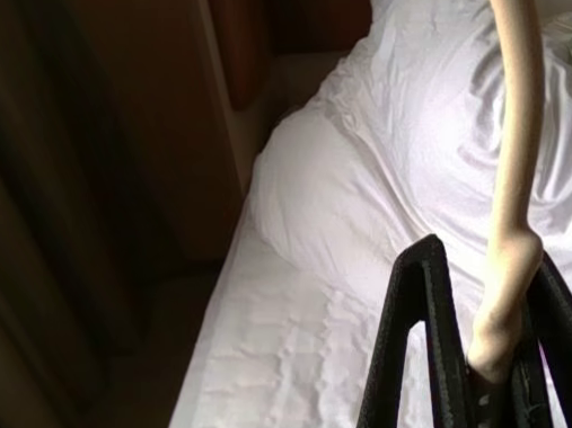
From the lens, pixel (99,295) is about 6.3 feet away.
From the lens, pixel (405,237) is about 3.6 feet away.
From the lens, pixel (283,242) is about 4.2 feet away.
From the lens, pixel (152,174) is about 6.6 feet away.
